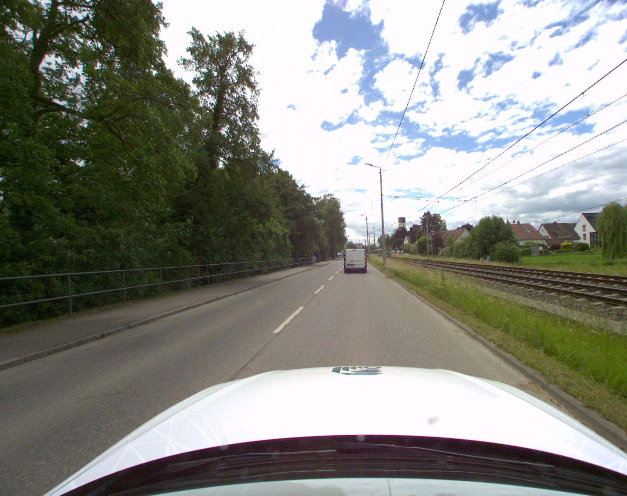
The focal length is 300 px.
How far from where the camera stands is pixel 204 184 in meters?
18.4

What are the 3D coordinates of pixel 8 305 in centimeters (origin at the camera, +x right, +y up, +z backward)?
(-712, -135, -815)

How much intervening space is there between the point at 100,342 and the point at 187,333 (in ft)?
5.13

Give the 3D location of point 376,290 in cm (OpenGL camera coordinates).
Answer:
(270, -175, -1239)

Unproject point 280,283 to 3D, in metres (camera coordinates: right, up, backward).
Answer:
(-1.83, -2.09, -18.13)

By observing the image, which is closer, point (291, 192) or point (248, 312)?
point (248, 312)

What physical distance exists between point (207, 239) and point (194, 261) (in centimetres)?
135

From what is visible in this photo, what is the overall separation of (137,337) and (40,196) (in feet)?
21.5

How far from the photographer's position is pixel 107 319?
8.56 meters

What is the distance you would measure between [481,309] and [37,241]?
12.2 meters

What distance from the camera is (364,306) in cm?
866

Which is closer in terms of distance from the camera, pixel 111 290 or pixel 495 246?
pixel 111 290

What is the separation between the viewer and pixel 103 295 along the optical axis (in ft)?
35.6

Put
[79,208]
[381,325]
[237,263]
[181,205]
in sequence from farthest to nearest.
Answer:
[237,263] → [181,205] → [79,208] → [381,325]

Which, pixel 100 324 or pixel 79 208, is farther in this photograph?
pixel 79 208

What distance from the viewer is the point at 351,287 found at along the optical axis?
13.4 metres

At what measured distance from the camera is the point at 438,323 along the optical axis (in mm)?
6155

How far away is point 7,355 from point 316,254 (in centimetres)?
5809

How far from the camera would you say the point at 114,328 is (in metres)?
7.42

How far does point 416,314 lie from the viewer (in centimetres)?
715

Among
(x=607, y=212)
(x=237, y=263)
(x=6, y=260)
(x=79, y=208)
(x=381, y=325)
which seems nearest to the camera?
(x=381, y=325)

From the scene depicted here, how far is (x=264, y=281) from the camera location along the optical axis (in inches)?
766

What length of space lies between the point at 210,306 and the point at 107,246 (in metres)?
3.85
